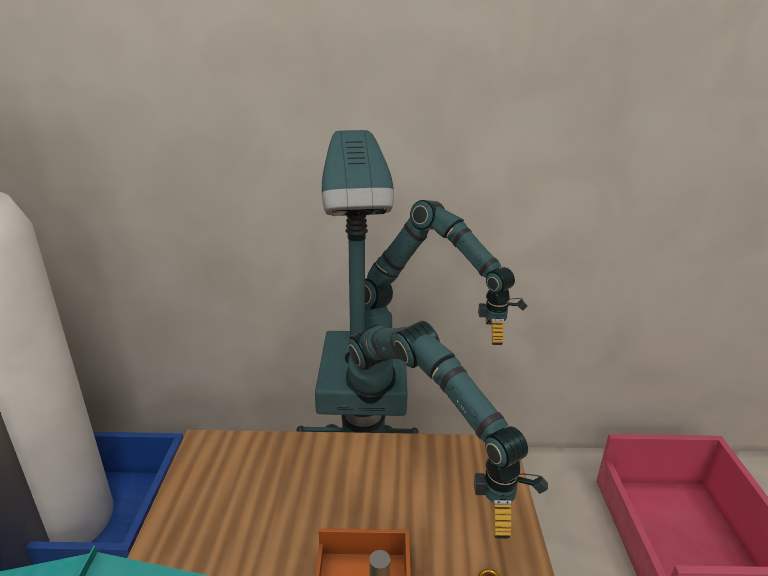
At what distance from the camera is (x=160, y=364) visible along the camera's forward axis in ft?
8.786

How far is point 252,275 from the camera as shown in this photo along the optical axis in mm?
2455

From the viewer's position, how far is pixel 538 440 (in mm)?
2877

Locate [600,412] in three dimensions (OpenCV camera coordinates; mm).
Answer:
(1083, 623, 2790)

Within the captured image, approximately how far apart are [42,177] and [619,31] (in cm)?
229.1

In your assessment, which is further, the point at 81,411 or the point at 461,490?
the point at 81,411

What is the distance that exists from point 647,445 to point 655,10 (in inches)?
71.45

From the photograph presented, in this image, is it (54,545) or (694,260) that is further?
(694,260)

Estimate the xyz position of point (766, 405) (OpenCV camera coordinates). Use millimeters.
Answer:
(1894, 582, 2761)

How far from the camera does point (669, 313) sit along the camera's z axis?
252.5cm

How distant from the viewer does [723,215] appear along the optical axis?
7.576 ft

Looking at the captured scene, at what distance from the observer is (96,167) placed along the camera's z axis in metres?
2.238

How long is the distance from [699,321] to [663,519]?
899mm

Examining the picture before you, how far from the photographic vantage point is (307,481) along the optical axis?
1.605m

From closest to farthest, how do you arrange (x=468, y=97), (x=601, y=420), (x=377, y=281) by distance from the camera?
1. (x=377, y=281)
2. (x=468, y=97)
3. (x=601, y=420)

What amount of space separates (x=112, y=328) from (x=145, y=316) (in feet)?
0.587

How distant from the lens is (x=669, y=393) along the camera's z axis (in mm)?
2732

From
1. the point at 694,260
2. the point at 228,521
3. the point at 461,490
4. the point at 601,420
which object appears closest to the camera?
the point at 228,521

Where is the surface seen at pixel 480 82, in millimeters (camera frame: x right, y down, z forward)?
(360, -766, 2078)

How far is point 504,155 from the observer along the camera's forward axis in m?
2.203

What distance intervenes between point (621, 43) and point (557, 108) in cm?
30.1

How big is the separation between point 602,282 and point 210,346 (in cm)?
181.4

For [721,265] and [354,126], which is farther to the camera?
[721,265]
